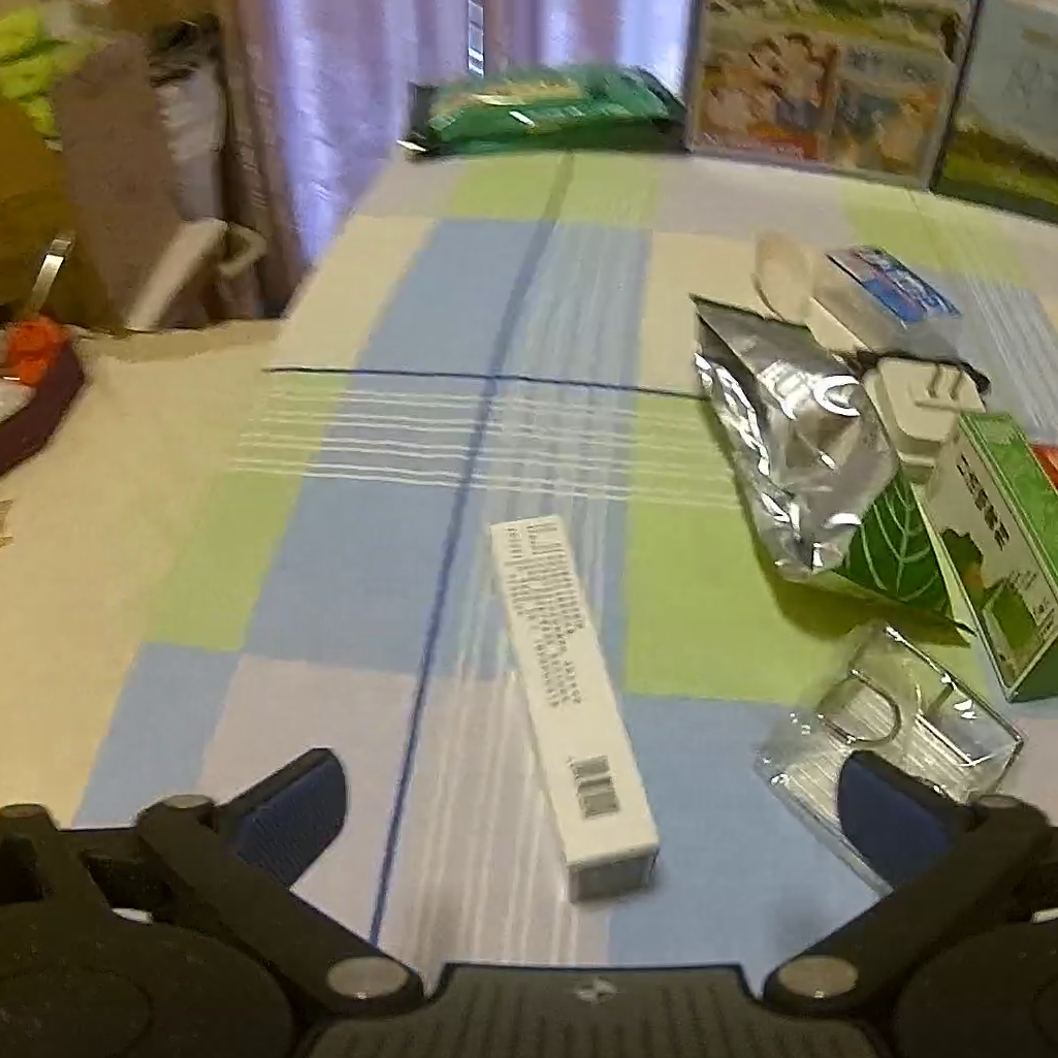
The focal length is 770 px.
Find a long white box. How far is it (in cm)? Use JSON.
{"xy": [575, 697], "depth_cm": 23.3}
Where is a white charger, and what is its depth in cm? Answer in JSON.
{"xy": [918, 406], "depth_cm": 35.1}
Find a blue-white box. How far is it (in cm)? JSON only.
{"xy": [894, 287], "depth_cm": 40.8}
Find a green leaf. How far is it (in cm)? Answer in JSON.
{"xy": [896, 549], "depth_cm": 29.0}
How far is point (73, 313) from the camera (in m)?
0.856
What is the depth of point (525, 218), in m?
0.489
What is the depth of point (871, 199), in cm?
55.0
